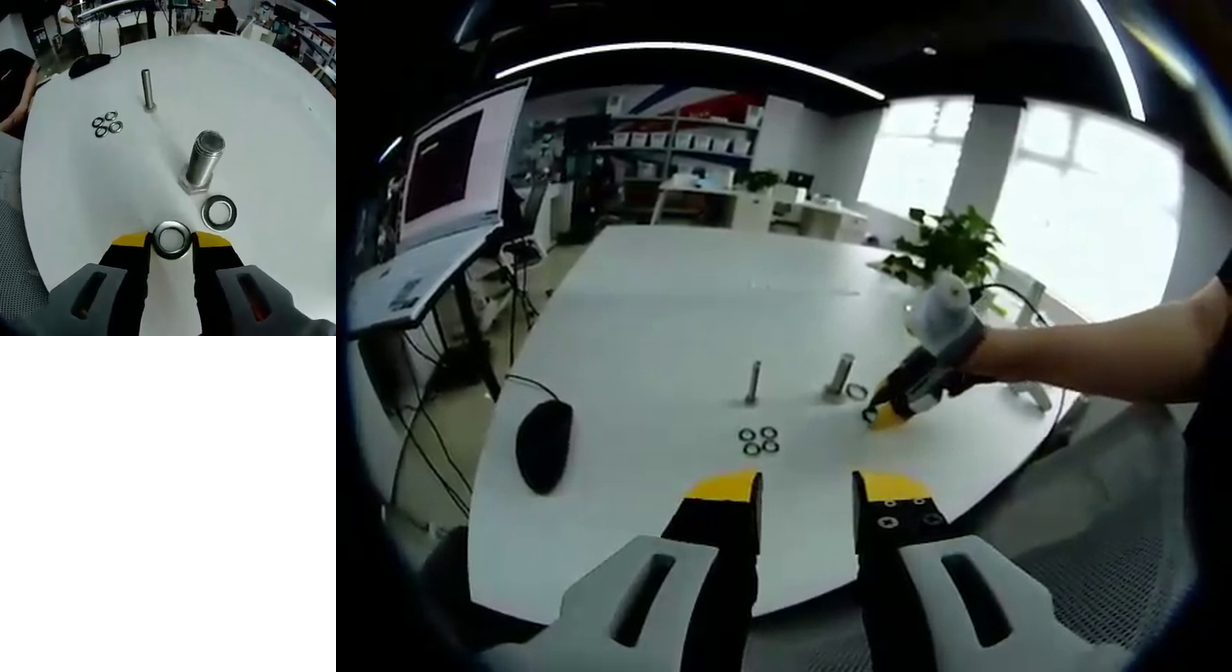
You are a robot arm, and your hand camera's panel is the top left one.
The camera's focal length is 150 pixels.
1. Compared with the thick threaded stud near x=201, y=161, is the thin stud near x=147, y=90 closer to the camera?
nope
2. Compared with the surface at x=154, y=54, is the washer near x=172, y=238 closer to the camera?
yep
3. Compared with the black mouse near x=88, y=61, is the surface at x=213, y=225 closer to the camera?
yep
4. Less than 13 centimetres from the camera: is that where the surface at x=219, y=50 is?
nope
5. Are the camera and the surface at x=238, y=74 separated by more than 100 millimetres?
yep
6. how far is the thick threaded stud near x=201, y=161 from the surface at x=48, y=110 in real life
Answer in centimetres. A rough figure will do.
31 centimetres
